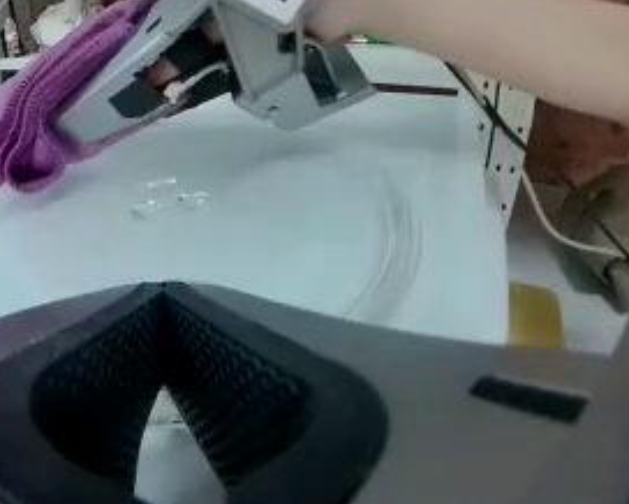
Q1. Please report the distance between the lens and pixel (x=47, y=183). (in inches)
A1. That's 6.1 inches.

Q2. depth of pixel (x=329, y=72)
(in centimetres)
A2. Looks like 18.0 centimetres.

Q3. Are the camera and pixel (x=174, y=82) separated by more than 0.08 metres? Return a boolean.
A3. True

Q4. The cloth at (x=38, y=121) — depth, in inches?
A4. That's 5.2 inches.

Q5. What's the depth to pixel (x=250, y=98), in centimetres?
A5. 14.0 centimetres, roughly.

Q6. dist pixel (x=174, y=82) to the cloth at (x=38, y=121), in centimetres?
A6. I'd say 8.2 centimetres.

